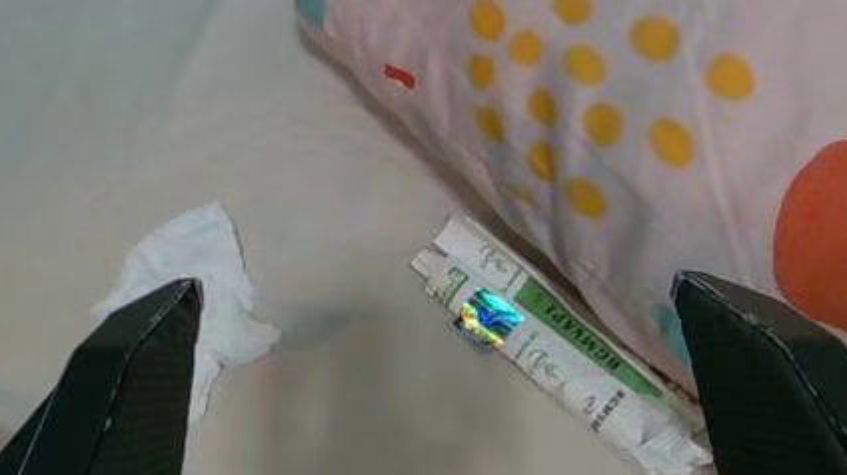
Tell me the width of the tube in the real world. 3.3 cm
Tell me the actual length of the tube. 13.9 cm
